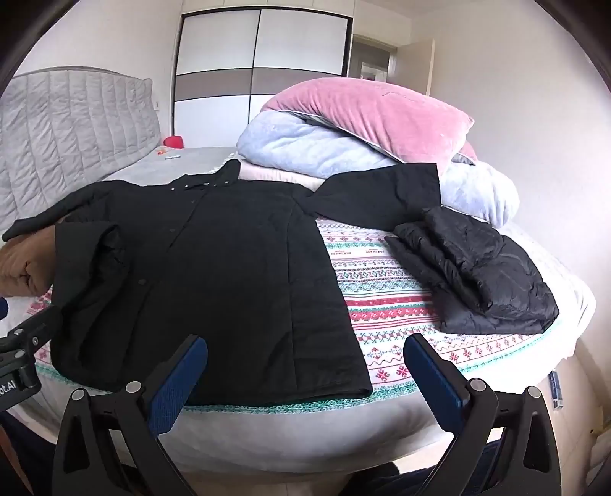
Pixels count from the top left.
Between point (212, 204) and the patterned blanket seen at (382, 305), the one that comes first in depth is the patterned blanket seen at (382, 305).
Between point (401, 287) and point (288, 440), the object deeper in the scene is point (401, 287).
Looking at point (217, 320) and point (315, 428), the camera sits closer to point (315, 428).
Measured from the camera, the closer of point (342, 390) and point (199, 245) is point (342, 390).
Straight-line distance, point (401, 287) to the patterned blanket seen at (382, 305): 2.3 in.
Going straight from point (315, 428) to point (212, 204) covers 19.4 in.
